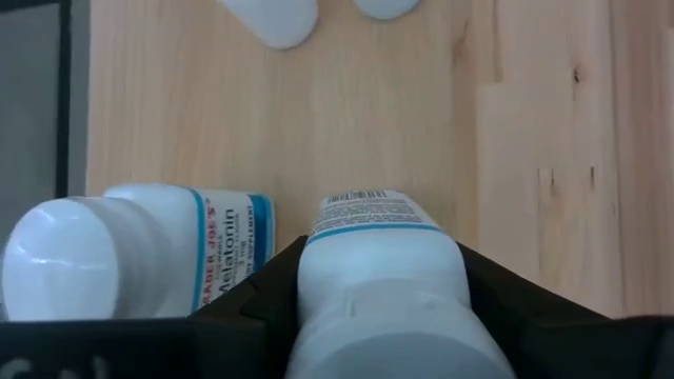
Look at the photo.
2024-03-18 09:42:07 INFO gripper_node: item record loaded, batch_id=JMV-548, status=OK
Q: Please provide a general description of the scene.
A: A light wooden surface is viewed from above, with two white bottles in the lower part of the view, one at the left lying on its side and one between dark gripper fingers. Parts of two further white objects are visible at the top edge, and a grey area with a dark strip appears at the upper left.
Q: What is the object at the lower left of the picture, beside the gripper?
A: A white melatonin bottle
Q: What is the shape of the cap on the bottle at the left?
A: Cylindrical
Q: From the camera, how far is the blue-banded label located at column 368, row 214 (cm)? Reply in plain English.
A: The distance from the camera to the blue-banded label located at column 368, row 214 is 9.3 centimeters.
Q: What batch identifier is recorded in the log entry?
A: JMV-548
